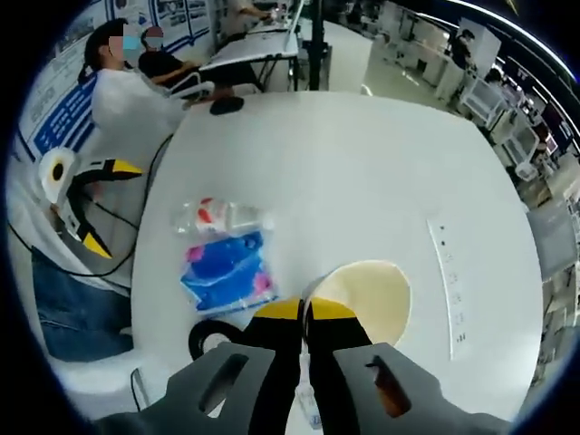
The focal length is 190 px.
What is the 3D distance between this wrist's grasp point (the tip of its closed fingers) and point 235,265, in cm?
15.1

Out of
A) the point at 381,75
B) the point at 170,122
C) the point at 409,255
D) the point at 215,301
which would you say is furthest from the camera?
the point at 381,75

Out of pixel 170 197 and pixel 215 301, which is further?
pixel 170 197

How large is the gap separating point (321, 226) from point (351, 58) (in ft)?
6.217

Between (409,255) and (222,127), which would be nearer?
(409,255)

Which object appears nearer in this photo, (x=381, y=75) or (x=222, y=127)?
(x=222, y=127)

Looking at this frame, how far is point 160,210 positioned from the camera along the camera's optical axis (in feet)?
1.017

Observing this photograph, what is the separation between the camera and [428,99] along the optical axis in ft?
7.196

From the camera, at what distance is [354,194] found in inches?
13.15

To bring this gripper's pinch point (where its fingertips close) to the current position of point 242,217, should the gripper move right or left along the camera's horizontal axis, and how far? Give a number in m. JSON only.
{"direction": "left", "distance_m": 0.090}

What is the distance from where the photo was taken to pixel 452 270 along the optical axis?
0.263 m

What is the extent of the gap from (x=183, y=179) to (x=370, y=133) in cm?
43.9

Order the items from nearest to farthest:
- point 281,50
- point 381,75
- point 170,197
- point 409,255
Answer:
point 409,255, point 170,197, point 281,50, point 381,75

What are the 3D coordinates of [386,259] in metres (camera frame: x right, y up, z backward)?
(0.138, -0.076, -0.278)

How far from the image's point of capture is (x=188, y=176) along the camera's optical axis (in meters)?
0.350

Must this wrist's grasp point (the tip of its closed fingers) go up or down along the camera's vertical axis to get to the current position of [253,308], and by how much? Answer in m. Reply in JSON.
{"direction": "down", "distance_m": 0.081}

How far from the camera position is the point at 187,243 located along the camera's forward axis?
0.282 metres

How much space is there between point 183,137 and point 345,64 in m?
1.766

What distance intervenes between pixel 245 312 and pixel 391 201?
0.310 meters

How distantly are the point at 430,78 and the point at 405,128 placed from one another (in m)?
3.945

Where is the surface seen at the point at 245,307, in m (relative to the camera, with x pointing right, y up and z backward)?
(-0.077, -0.134, -0.238)

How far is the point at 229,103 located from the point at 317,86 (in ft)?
1.099

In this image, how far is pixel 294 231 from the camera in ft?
0.978

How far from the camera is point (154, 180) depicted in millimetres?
345

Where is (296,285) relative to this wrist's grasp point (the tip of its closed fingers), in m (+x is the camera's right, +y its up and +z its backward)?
(-0.016, -0.050, -0.131)

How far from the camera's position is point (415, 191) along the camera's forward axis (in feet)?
1.123

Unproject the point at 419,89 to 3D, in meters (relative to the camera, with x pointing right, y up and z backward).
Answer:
(2.085, 2.146, -2.362)
